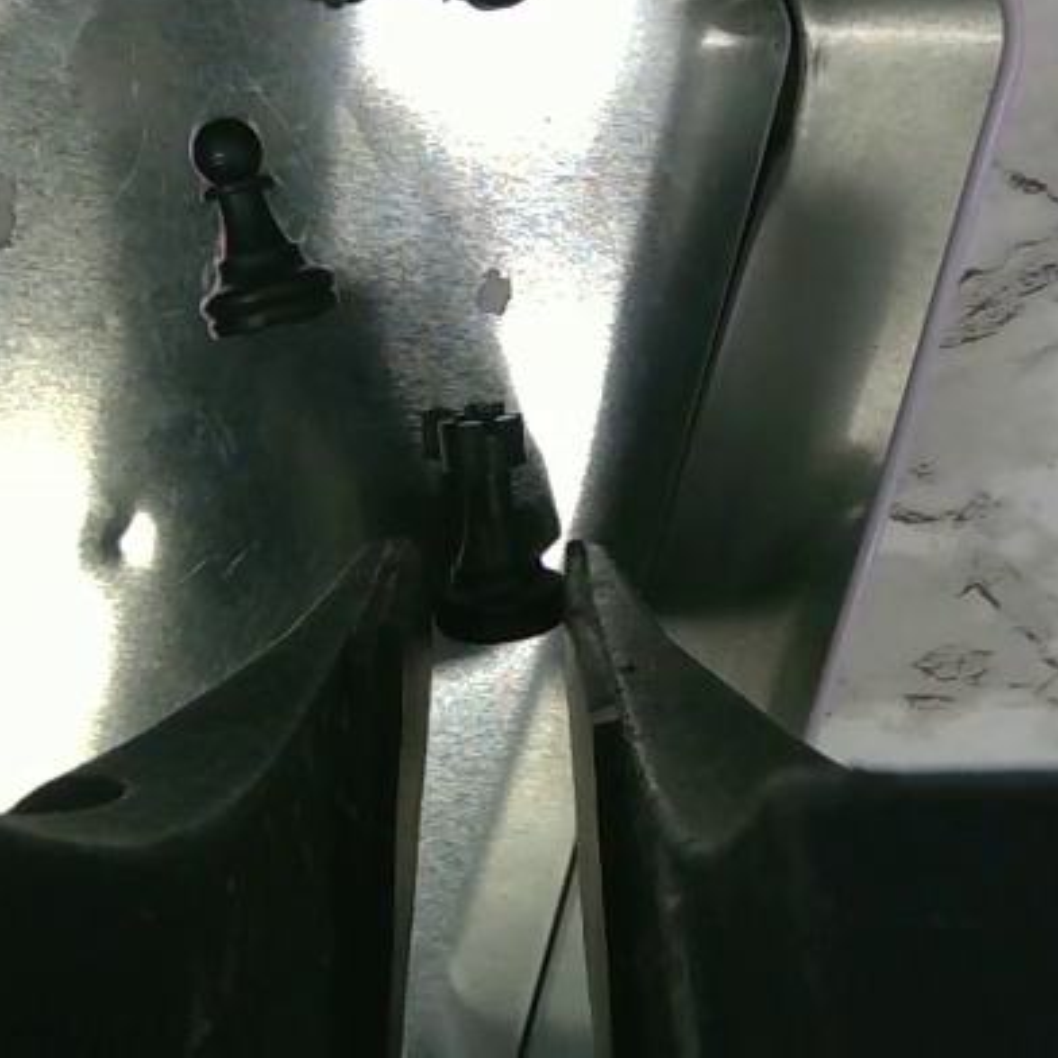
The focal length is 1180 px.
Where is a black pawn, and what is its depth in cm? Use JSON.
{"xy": [271, 287], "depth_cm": 13.1}
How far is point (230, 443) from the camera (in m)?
0.148
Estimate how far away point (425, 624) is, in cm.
13.9
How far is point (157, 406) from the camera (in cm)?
14.4
